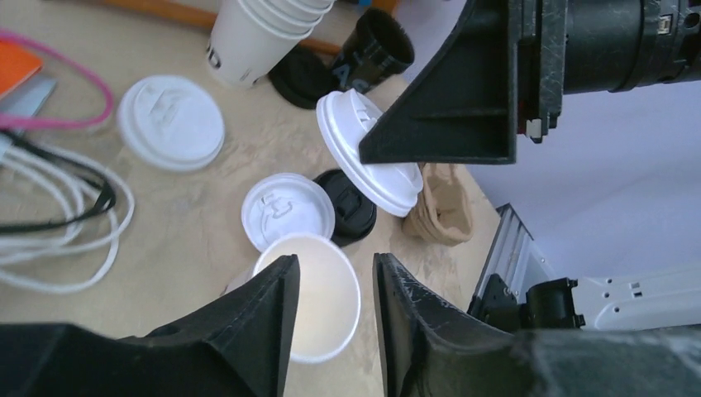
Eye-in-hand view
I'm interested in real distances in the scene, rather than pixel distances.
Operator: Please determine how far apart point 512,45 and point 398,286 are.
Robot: 113 mm.
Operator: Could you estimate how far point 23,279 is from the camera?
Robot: 232 mm.
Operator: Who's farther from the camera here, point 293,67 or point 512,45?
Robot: Point 293,67.
